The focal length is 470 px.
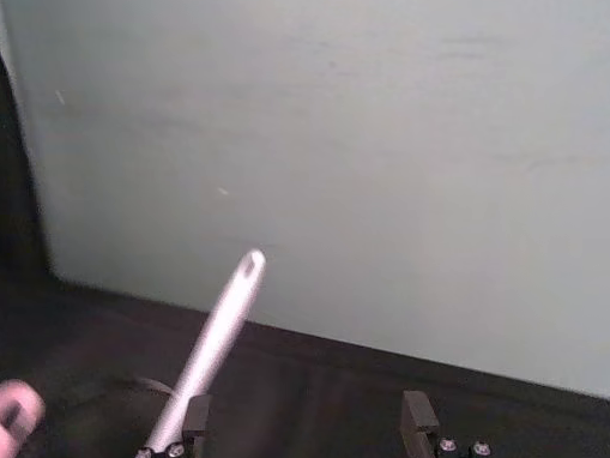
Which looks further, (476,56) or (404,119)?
(404,119)

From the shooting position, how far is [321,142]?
28.44 inches

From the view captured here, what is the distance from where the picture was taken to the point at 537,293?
727mm

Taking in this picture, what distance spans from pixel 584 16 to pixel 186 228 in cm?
66.5

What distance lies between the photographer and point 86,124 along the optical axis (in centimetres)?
82.7

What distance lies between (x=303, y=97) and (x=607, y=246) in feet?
1.55

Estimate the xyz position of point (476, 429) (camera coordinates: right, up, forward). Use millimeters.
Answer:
(135, -159, 379)

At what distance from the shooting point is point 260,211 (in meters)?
0.80

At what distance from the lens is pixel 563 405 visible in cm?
40.2

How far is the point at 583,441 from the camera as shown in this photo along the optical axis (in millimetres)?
374

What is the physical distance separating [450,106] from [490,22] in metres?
0.11

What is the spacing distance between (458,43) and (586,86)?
16.2 cm

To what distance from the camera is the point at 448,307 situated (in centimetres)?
78.0

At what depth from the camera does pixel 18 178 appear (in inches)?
34.23

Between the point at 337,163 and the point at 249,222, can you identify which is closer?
the point at 337,163

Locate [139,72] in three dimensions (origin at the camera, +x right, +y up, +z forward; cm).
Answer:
(-27.0, 25.6, 75.6)

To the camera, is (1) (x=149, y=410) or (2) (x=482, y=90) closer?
(1) (x=149, y=410)

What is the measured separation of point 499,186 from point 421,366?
0.34m

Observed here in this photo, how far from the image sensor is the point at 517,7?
585 mm

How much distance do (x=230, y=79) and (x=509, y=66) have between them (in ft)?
1.27

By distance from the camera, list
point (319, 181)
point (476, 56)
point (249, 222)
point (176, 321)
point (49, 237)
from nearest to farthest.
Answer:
point (176, 321), point (476, 56), point (319, 181), point (249, 222), point (49, 237)

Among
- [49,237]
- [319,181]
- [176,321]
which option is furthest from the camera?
[49,237]

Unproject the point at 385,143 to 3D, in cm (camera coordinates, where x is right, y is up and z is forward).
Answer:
(11.6, 12.5, 69.7)
